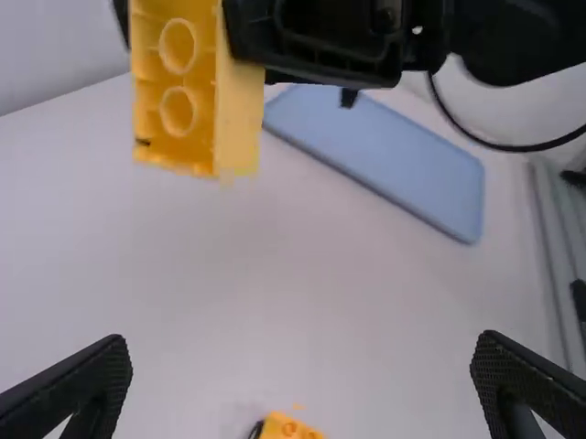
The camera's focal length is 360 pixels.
[request] Does the end effector have to travel left to line up with the yellow block at x=179, y=91?
1: No
2: Yes
[reply] 2
[request] Is it an upward or downward move in the gripper's image to point at the yellow block at x=179, y=91?
1: up
2: down
[reply] 1
